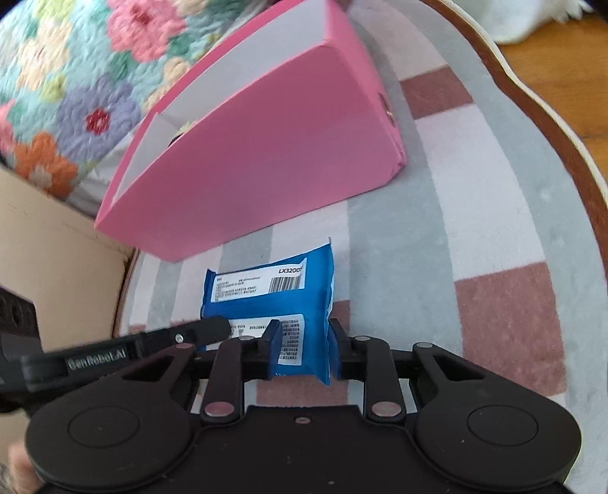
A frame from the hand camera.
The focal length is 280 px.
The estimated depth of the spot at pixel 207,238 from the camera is 25.8 centimeters.
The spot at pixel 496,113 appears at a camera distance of 15.3 centimeters.
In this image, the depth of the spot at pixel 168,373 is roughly 7.0 centimeters.
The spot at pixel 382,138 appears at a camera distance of 14.5 centimeters.
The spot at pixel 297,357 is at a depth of 15.1 centimeters.
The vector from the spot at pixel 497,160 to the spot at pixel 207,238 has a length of 25.0 centimeters.
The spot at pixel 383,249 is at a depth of 17.0 centimeters.
